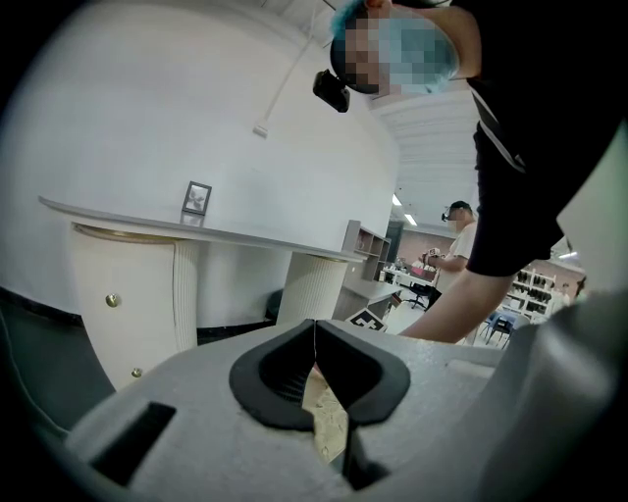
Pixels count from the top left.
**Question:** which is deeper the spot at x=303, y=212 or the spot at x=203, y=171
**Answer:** spot at x=303, y=212

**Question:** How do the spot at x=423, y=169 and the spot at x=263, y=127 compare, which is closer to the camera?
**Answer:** spot at x=263, y=127

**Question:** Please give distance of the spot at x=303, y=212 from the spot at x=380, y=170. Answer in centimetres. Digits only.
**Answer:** 127

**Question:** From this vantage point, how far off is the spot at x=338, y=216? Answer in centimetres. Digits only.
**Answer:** 125

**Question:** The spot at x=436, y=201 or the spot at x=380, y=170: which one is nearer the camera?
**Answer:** spot at x=380, y=170

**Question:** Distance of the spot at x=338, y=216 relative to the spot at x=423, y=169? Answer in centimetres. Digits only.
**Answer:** 239

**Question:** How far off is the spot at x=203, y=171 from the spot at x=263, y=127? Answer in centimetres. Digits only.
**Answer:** 42

